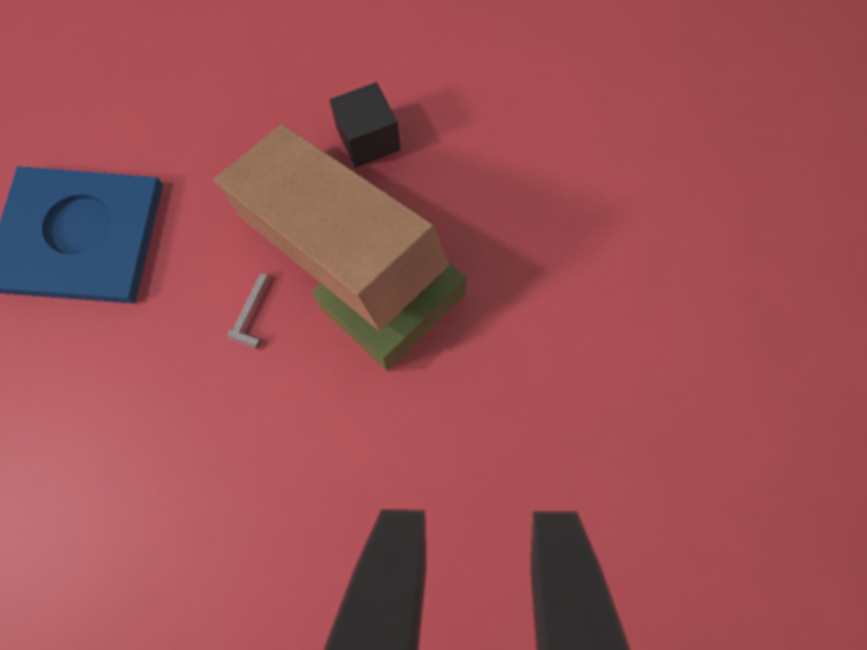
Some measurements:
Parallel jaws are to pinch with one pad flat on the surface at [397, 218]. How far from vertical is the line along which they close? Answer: 19°
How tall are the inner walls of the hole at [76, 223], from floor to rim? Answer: 0.5cm
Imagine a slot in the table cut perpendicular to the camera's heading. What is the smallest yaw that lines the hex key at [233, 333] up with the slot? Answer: 69°
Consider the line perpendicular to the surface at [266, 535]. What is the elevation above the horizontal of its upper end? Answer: 90°
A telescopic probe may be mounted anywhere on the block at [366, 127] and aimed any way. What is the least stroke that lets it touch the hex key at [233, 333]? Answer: 8.0cm
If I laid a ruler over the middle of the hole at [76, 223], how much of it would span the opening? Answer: 3.5cm
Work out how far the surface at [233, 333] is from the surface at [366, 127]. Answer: 12.9cm
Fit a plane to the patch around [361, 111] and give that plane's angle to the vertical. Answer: 90°
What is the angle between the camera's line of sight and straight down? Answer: 19°
